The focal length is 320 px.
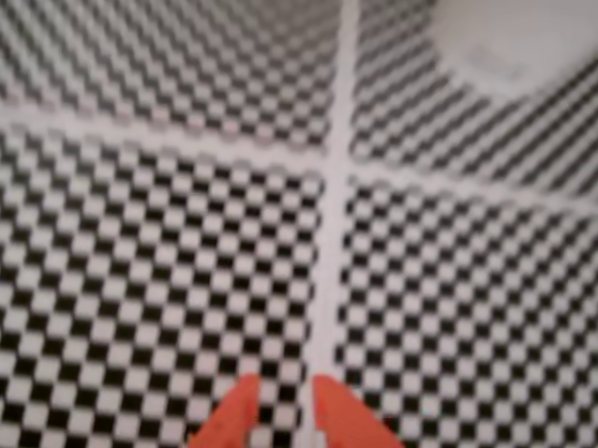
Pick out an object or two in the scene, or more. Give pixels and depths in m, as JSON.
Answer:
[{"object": "cup", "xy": [505, 41], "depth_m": 0.122}]

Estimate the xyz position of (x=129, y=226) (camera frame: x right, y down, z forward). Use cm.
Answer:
(-5.3, -0.1, 10.2)

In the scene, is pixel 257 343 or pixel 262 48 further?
pixel 262 48

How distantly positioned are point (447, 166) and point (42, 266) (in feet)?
0.455

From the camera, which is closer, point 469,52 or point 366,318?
point 366,318

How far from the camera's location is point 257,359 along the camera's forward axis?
0.316ft

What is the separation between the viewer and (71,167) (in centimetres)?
10.5

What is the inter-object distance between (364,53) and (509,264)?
10.0cm

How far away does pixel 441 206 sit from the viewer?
0.119m

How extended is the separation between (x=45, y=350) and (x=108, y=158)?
61mm

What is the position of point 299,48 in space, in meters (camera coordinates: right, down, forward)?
(0.001, -0.071, 0.129)

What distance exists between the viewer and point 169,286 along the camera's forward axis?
0.100 meters

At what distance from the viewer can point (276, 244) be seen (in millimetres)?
107

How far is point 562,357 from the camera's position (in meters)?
0.112

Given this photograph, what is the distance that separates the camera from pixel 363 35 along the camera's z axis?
0.443 ft

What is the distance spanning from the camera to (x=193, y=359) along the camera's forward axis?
0.311 feet

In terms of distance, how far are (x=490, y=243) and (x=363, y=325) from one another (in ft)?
0.195
